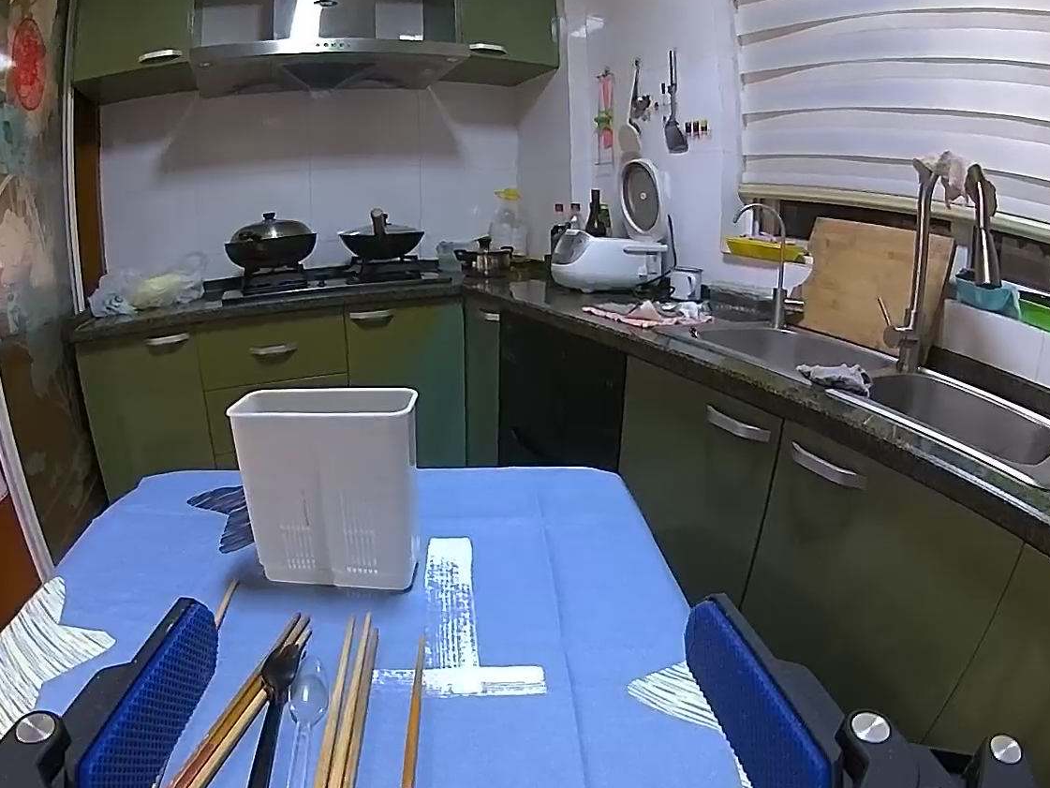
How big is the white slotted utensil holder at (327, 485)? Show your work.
Actual size ≈ 16.7 cm
Opposite edges: (321, 388), (321, 586)
Size in pixels = 586 - 388 = 198 px
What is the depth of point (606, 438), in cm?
119.3
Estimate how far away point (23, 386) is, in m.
1.164
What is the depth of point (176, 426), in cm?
171.0
